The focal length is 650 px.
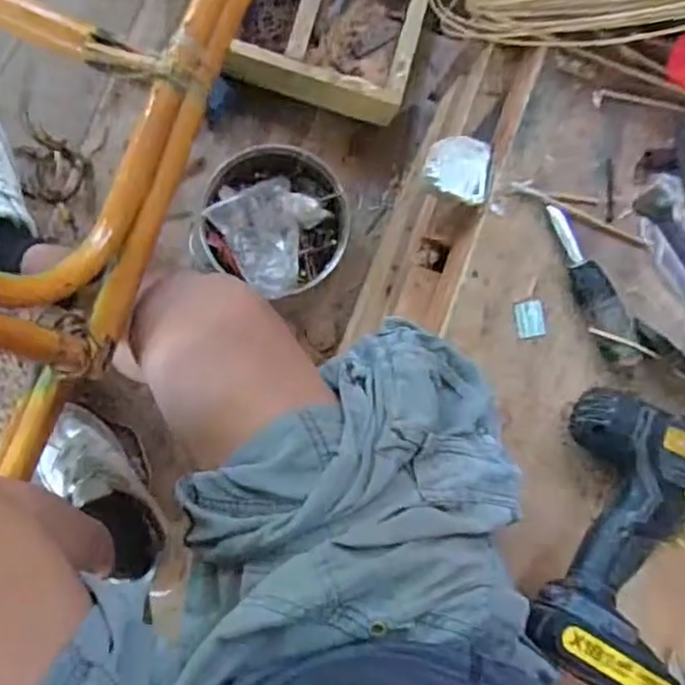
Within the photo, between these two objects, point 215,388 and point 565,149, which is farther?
point 565,149

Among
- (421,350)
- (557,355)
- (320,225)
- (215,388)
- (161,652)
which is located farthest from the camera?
(320,225)

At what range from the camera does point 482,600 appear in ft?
1.33

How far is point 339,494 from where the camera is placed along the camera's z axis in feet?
1.32

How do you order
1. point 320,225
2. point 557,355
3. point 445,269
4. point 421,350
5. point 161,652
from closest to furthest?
1. point 161,652
2. point 421,350
3. point 557,355
4. point 445,269
5. point 320,225

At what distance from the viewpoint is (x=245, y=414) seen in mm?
429

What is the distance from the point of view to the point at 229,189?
2.516 ft

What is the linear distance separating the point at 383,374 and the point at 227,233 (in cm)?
33.9

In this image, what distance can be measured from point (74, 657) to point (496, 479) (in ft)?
0.95

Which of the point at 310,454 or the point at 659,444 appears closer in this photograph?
the point at 310,454

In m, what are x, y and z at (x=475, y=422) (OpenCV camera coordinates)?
(0.095, 0.060, 0.486)

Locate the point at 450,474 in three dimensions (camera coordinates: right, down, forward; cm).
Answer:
(7.1, 9.1, 44.6)

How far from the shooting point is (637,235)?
1.833 feet

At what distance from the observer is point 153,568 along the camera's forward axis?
2.078ft

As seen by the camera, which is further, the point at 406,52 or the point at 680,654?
the point at 406,52

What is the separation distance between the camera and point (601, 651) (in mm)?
441

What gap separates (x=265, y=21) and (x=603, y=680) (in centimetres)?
75.2

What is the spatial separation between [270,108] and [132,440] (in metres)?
0.44

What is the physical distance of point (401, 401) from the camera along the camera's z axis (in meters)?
0.46

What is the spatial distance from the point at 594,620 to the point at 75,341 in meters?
0.41

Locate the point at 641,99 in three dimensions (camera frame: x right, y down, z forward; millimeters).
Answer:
(232, -191, 559)

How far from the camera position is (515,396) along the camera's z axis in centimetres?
53.8

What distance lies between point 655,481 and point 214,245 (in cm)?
50.1
